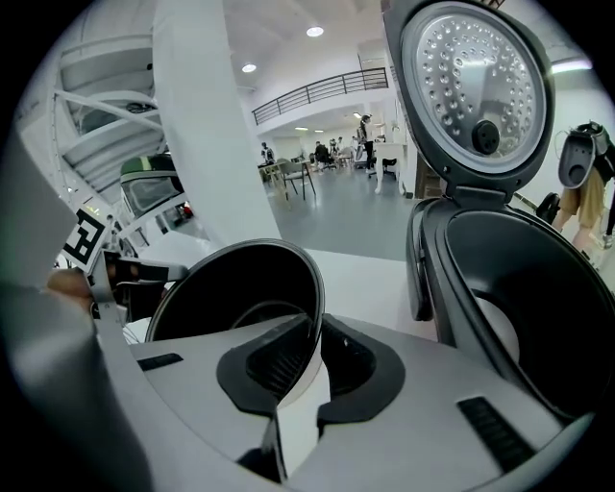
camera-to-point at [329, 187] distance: 2.94 meters.
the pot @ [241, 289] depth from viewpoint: 0.17 meters.
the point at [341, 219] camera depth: 1.81 meters.
